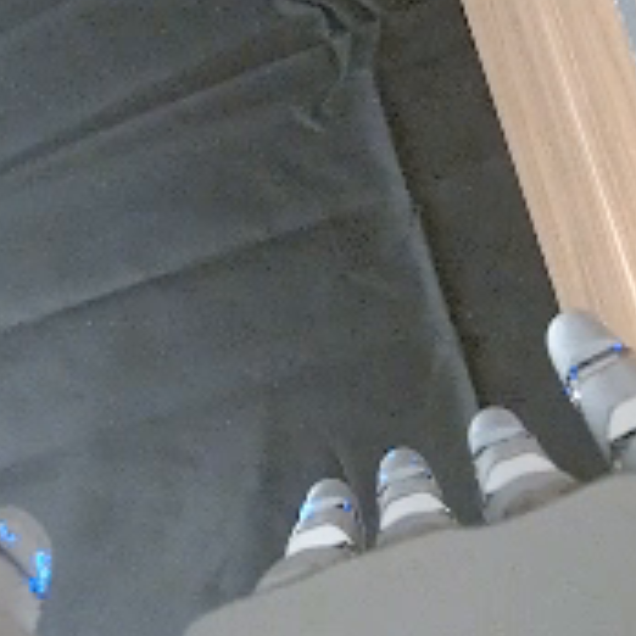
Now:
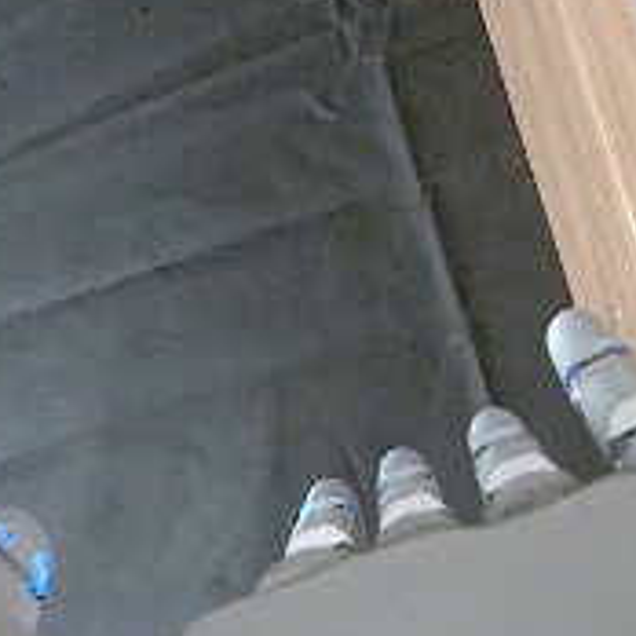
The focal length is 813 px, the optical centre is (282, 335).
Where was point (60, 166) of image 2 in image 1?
[54, 178]
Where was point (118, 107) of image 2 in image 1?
[112, 120]
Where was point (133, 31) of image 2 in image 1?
[126, 44]
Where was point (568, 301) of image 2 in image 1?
[556, 311]
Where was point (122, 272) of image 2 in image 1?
[116, 283]
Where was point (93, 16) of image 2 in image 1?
[86, 30]
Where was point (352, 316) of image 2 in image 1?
[344, 326]
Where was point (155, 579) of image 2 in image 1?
[149, 587]
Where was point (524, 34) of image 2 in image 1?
[511, 51]
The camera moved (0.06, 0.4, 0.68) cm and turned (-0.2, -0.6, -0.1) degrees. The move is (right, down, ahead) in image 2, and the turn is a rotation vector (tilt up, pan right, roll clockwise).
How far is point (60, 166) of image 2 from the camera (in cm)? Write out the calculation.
Same point in image 1: (54, 178)
Lens distortion: small, but non-square pixels can throw off triangulation
Depth ≈ 56.7 cm
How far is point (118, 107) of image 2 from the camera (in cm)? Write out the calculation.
Same point in image 1: (112, 120)
Lens distortion: small, but non-square pixels can throw off triangulation
Depth ≈ 56.3 cm
